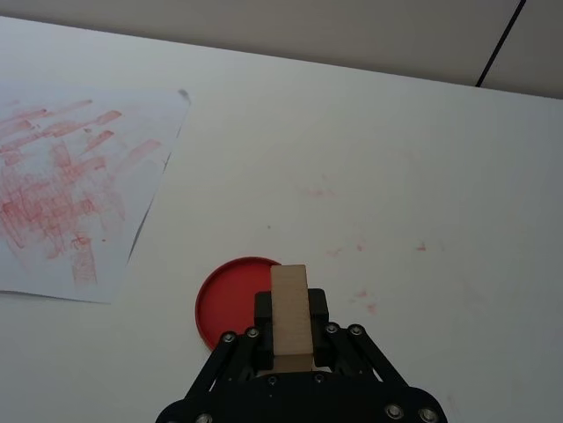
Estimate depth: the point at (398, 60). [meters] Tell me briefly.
The estimated depth of the point at (398, 60) from the camera is 0.365 meters.

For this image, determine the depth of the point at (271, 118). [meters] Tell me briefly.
The point at (271, 118) has a depth from the camera of 0.302 meters.

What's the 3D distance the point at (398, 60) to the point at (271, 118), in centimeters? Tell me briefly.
The estimated distance from the point at (271, 118) to the point at (398, 60) is 16.8 centimeters.

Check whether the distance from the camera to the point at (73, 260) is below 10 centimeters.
No.

